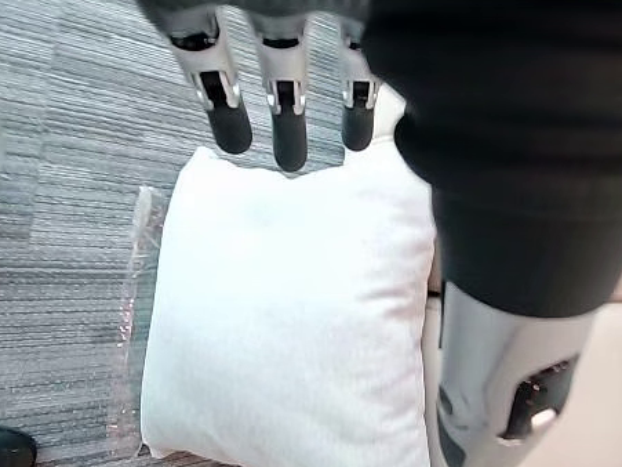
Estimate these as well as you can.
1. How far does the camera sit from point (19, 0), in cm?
54.9 centimeters
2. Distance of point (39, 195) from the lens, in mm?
542 millimeters
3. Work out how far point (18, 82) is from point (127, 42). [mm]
137 millimeters
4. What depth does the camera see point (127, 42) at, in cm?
59.4 centimeters
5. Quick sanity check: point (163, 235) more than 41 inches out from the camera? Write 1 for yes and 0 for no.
0
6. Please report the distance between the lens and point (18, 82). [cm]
54.2 centimeters
